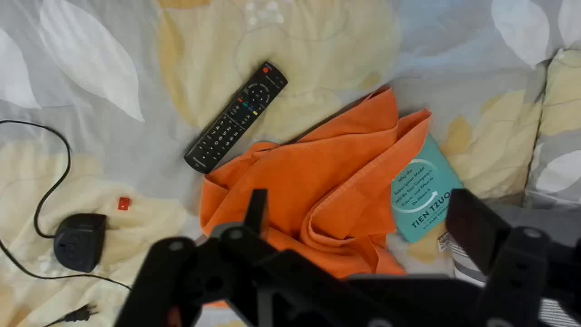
- Range to the crumpled orange cloth seen at (295, 181)? Not visible? Then just say "None".
- About 22.3 inches
- Where in the image do you see the teal book, and how far from the camera (in inches)? Not visible? Then just say "None".
- (422, 200), 25.7 inches
- Estimate depth: the point at (222, 76).
- About 20.6 inches
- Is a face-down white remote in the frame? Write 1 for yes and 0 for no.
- 0
- Let me know the depth of the point at (180, 51).
- About 19.9 inches
- How far away from the viewer does the remote sit? Not visible? Then just say "None".
- About 20.8 inches
